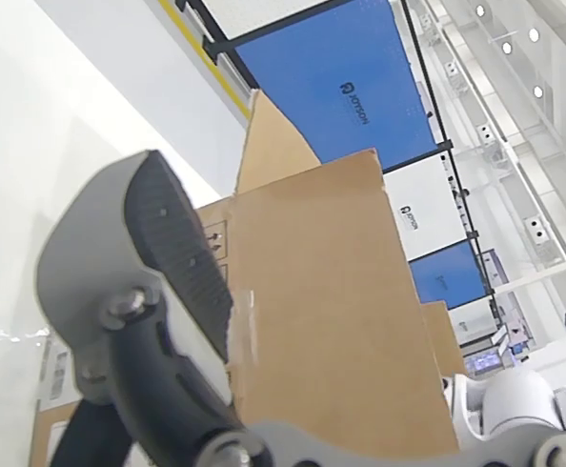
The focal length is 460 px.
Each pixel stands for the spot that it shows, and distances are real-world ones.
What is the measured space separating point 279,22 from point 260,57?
261 millimetres

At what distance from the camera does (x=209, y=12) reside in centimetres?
246.0

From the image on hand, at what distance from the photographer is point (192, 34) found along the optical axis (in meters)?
2.51

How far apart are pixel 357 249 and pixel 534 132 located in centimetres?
1158.1

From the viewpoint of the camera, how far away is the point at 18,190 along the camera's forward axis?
1.380ft

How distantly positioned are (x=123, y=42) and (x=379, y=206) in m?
1.86

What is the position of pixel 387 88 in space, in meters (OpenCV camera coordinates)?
(0.664, -0.952, 2.867)

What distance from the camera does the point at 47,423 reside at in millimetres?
353

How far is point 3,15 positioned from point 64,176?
6.21 inches

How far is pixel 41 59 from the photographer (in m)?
0.48

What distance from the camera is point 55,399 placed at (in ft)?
1.18

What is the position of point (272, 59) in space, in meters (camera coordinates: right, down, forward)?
(-0.081, -1.032, 2.699)

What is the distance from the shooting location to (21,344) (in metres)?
0.38

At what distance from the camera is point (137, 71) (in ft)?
6.31

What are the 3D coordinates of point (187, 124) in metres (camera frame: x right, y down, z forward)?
(-0.428, -0.495, 2.163)

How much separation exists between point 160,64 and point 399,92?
60.08 inches

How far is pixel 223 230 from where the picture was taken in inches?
14.32
